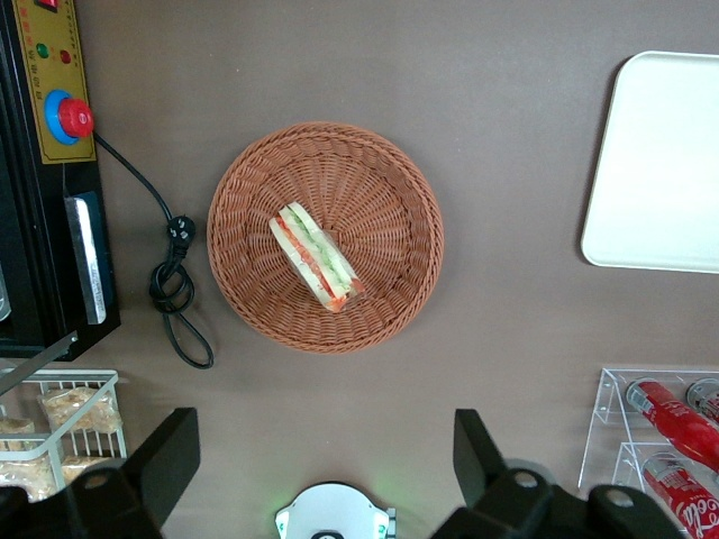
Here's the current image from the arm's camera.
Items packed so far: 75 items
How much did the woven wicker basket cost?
Can't tell from the photo.
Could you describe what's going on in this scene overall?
A robot gripper looks down on a grayish-brown surface with a wrapped sandwich in a round wicker basket near the middle. A black appliance with a coiled cord and a white wire basket of packaged food are on the left. A white tray and a clear rack of red drinks are on the right.
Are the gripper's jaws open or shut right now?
The gripper is open, with a wide gap between its two black fingers.
How far does the sandwich at (318, 257) lie from the point of view of this shot? Report lengths in cm.
It's roughly 50.2 cm from the lens.
Now determine: the surface at (569, 359) or the tray at (662, 167), which is farther from the camera?
That's the surface at (569, 359).
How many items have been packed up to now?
75 items
Distance to the surface at (117, 430) exceeds distance to the basket at (381, 184) by how much? Report lengths in cm.
10.9 cm.
In this image, which is closer: the surface at (439, 40) or the surface at (187, 311)?
The surface at (439, 40) is nearer the lens.
